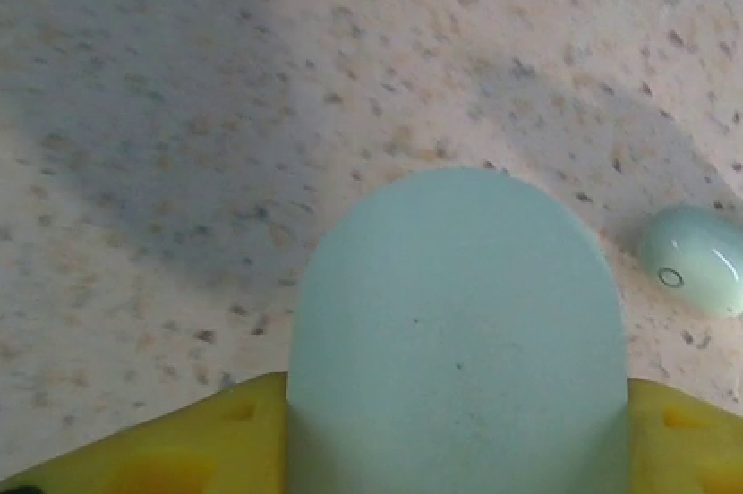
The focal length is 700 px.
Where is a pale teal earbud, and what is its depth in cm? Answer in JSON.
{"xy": [709, 258], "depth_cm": 11.4}
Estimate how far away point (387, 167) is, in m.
0.13
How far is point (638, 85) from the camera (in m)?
0.14
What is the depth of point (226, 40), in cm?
14.3
